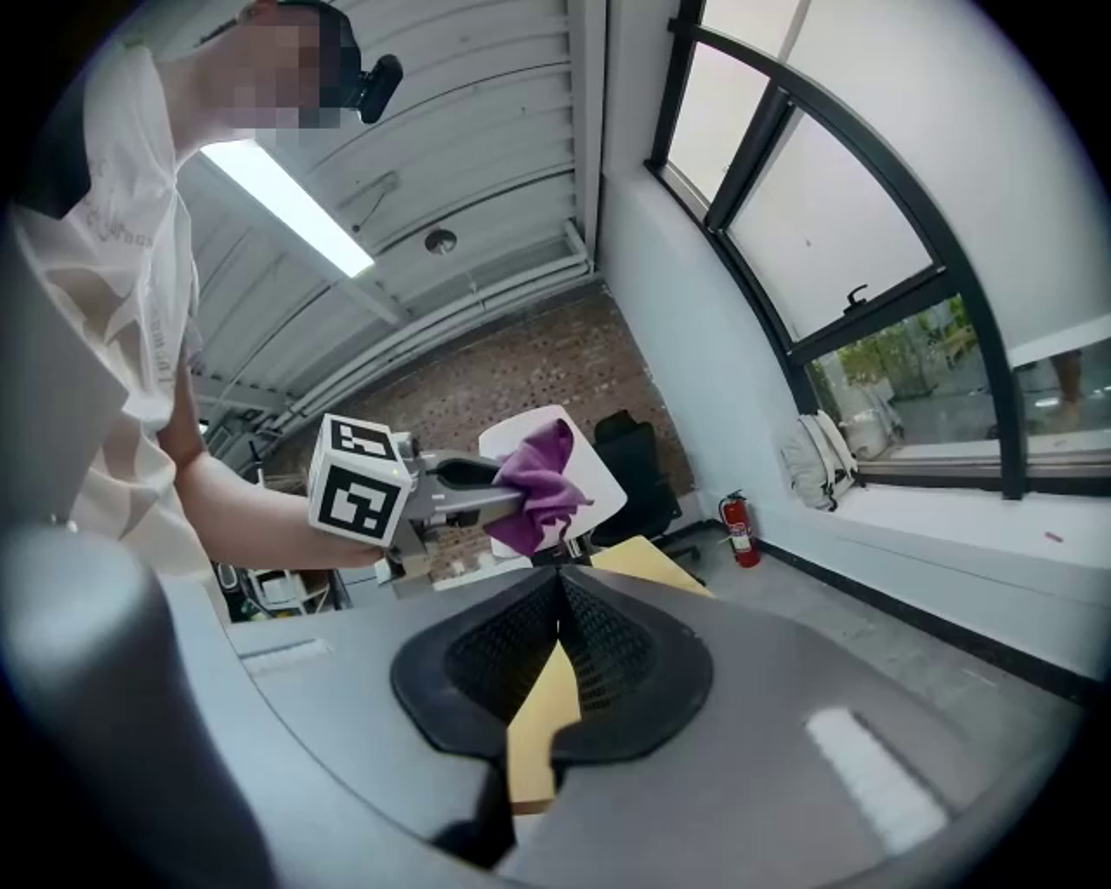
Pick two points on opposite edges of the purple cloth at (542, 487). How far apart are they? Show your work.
Actual span ≈ 11.7 cm
Opposite edges: (497, 539), (568, 459)
Span in pixels = √((568 - 497)² + (539 - 459)²) = 107 px
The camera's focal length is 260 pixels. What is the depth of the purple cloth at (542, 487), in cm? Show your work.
Distance from the camera = focal length · actual span / span in pixels = 260 · 11.7 / 107 = 28.4 cm
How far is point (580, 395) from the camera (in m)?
2.26
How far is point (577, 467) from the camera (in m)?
0.33
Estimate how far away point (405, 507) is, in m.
0.19
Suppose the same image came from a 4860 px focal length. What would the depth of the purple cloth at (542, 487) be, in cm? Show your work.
Distance from the camera = focal length · actual span / span in pixels = 4860 · 11.7 / 107 = 531.4 cm
